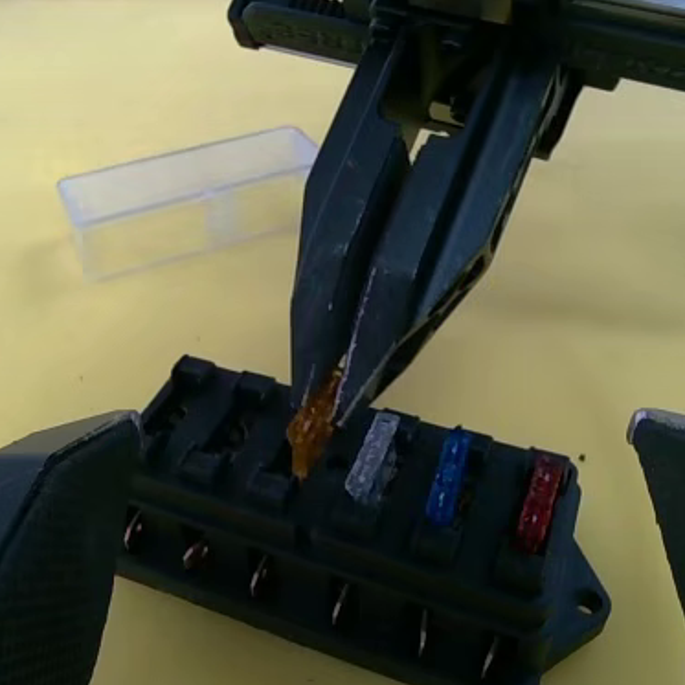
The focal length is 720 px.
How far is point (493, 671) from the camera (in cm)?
13.4
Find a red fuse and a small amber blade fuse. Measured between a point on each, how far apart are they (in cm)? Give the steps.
Red fuse: at (539, 502), depth ~ 13.1 cm
Small amber blade fuse: at (313, 430), depth ~ 12.7 cm
Offset across the image ~ 4.3 cm
Depth offset = 13.1 - 12.7 = 0.4 cm
Distance = sqrt(offset across the image**2 + depth offset**2) = sqrt(4.3**2 + 0.4**2) = 4.3 cm
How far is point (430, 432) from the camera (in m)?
0.15
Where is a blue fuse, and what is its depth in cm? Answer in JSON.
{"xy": [447, 474], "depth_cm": 13.5}
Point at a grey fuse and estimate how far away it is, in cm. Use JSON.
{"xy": [371, 458], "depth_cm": 13.9}
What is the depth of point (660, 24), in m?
0.11
